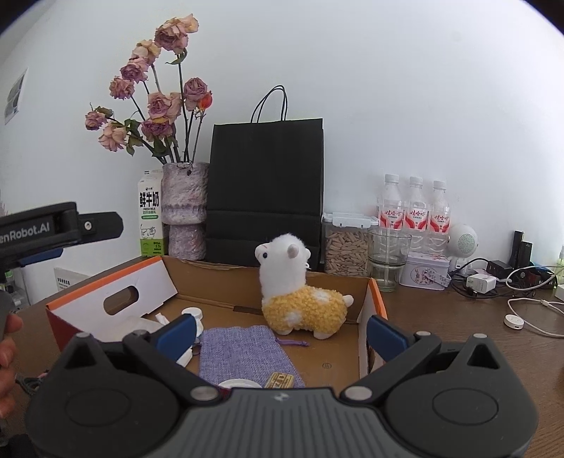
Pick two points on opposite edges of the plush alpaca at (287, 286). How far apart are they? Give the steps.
True size: about 13.9 cm
Endpoints: (255, 251), (332, 334)
Apparent size = sqrt((332 - 255)^2 + (334 - 251)^2) = 113 px
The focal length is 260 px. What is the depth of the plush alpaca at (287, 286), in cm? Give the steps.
Depth = focal length * true size / apparent size = 260 * 13.9 / 113 = 32.0 cm
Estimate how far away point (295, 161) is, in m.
0.506
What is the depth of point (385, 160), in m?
0.566
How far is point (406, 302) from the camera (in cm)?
42.4
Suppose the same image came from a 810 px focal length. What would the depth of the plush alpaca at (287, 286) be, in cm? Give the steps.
Depth = focal length * true size / apparent size = 810 * 13.9 / 113 = 99.6 cm
